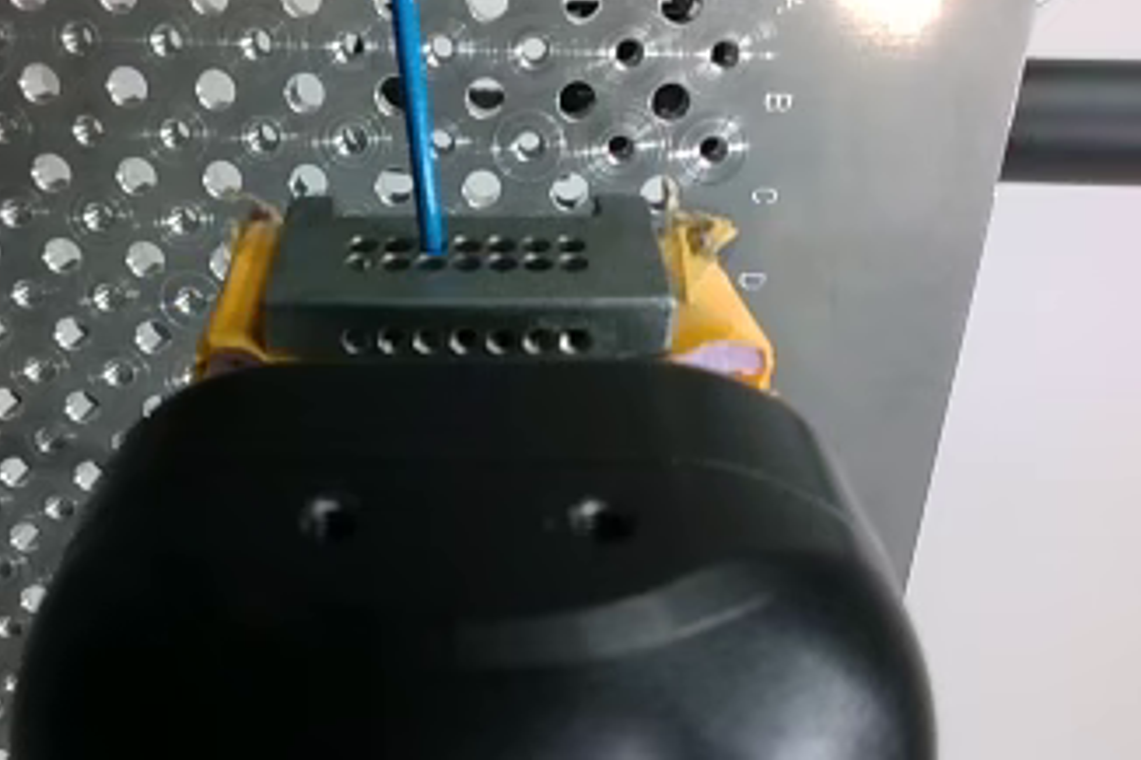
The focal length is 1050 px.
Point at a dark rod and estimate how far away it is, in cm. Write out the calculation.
Position in the image: (1093, 117)
Opposite edges: (1088, 61), (1088, 183)
Span in the image = 183 − 61 = 122 px
Actual span ≈ 2.9 cm
Depth = focal length × actual span / span in the image = 1050 × 2.9 / 122 = 25.0 cm
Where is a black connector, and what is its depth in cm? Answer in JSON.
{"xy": [463, 281], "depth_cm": 11.3}
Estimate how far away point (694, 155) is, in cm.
23.3
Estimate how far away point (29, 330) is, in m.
0.262
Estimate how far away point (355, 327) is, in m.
0.112
